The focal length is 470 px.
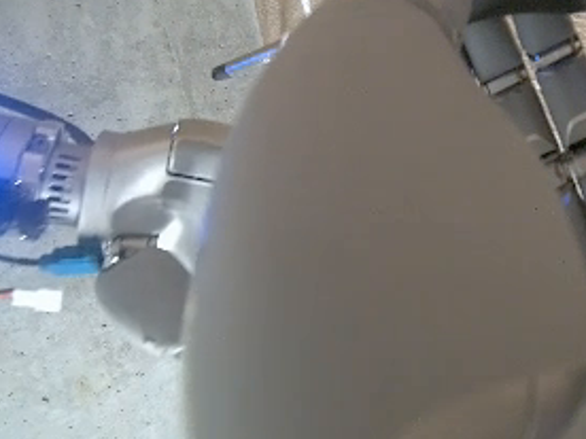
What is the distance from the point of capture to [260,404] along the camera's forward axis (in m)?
0.053

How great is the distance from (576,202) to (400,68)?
70mm

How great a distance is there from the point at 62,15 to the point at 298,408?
0.935 meters

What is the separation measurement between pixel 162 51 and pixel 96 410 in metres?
0.594

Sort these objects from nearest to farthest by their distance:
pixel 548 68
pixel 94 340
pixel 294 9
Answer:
pixel 548 68, pixel 294 9, pixel 94 340

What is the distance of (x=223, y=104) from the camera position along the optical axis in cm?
99.2

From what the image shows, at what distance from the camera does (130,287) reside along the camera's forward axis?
28.6 cm

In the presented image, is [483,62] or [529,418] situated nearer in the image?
[529,418]

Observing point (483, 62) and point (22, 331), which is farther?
point (22, 331)

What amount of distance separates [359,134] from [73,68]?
0.919m

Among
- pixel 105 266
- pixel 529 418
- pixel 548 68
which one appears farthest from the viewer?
pixel 105 266

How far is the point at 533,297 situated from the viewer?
0.048 metres

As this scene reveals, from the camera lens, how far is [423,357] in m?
0.047

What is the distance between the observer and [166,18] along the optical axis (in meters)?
0.923

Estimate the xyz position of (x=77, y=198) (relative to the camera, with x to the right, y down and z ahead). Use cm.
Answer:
(-10.4, -1.1, 28.8)

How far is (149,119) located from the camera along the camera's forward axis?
0.943 m

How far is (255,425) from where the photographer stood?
5.3 cm

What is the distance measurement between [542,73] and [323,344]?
9.7 centimetres

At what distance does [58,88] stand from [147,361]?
1.533ft

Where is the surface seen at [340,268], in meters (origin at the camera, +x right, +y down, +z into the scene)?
(0.005, 0.005, 0.052)

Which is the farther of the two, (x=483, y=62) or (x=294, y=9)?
(x=294, y=9)

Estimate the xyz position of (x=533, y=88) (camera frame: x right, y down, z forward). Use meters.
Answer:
(0.062, -0.032, 0.111)

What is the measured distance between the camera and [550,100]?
10.8 cm
